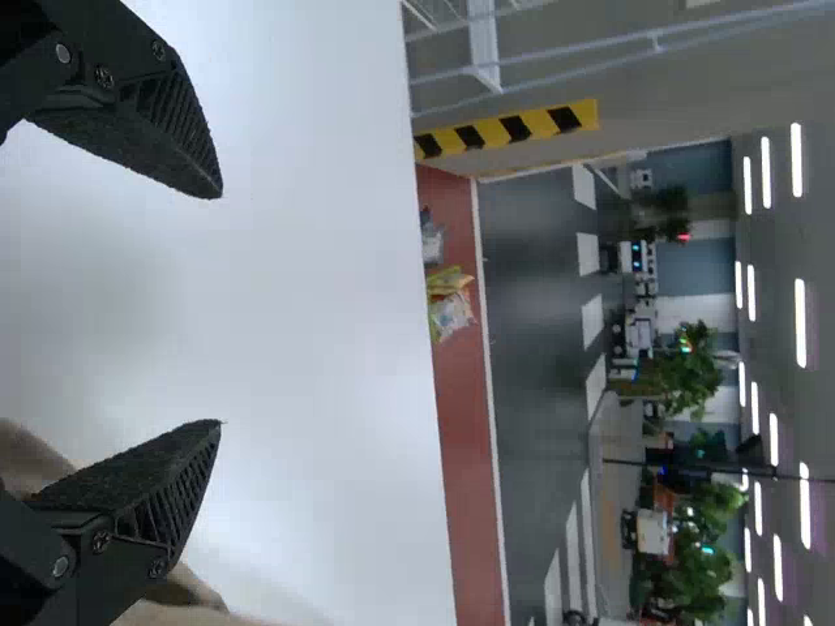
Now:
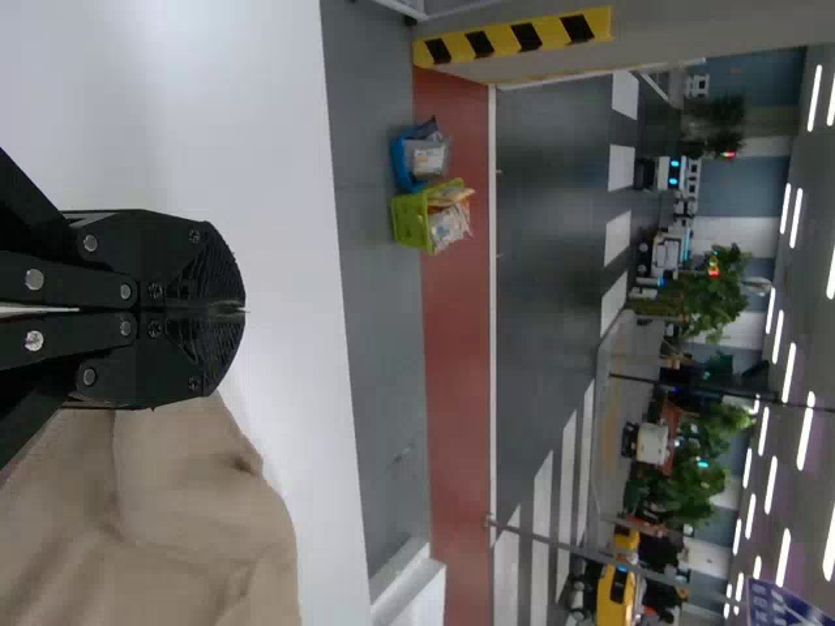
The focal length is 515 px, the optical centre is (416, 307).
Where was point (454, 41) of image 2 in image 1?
[444, 135]
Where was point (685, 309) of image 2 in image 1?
[666, 387]
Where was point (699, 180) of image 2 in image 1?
[656, 263]
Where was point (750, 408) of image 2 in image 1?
[740, 485]
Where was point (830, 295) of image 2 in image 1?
[802, 364]
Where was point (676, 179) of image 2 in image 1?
[639, 262]
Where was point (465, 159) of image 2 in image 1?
[456, 248]
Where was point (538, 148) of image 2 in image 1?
[517, 236]
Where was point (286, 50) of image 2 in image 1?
[384, 93]
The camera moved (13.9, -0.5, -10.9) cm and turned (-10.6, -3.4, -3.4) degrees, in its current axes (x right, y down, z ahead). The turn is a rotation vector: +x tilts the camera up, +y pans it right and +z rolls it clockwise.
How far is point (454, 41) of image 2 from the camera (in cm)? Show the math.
Same point in image 1: (444, 135)
Lens distortion: small
Corrected for the turn = (444, 135) rotated by (10.6, 3.4, 3.4) degrees = (493, 23)
Shift in x = 493 - 454 = 39 px
Pixels from centre = 493 - 416 = 77 px
Depth = (focal length · move right - pixels from centre · move ahead) / shift = (515 · 13.9 - 77 · (-10.9)) / 39 = (7158.5 - (-839.3)) / 39 = 7997.8 / 39 = 205.1 cm
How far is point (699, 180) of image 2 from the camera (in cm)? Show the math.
Same point in image 1: (656, 263)
Lens distortion: small
Corrected for the turn = (656, 263) rotated by (10.6, 3.4, 3.4) degrees = (708, 178)
Shift in x = 708 - 699 = 9 px, too small to triangulate
Estimated depth ≈ 1257.8 cm
